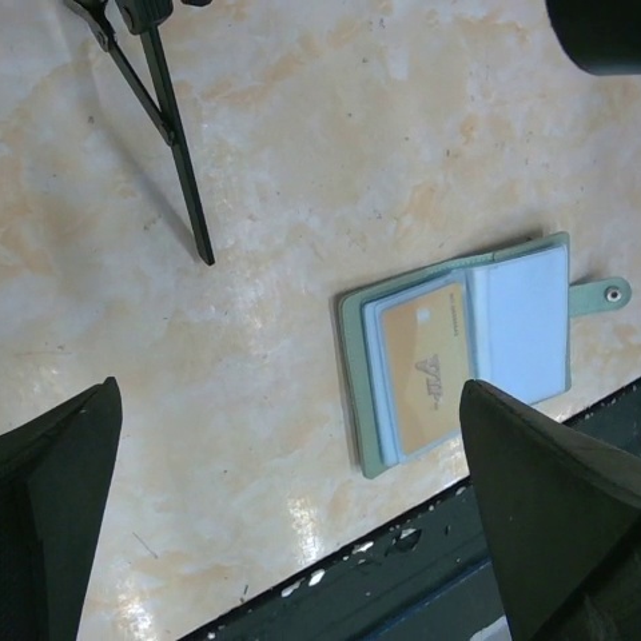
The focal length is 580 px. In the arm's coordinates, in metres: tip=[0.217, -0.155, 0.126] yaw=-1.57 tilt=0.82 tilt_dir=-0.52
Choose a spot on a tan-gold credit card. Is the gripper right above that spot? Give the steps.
Tan-gold credit card: pixel (423, 321)
Spot straight below the gripper: (164, 324)
Gap right in the image ~ 0.136 m
Gap up in the image ~ -0.008 m
Image right, in the arm's axes = (cos(yaw), sin(yaw)) = (cos(-1.57), sin(-1.57)) = (0.001, -1.000)
Image up, in the arm's axes = (-sin(yaw), cos(yaw)) = (1.000, 0.001)
Move = gap right * image right + gap up * image up = 0.136 * (0.001, -1.000) + (-0.008) * (1.000, 0.001) = (-0.008, -0.136) m
Goal = tip + move = (0.217, -0.155) + (-0.008, -0.136) = (0.209, -0.291) m
Length of the move = sqrt((-0.008)**2 + (-0.136)**2) = 0.136 m
Lined up (within 0.02 m)? 0.136 >= 0.02, so no
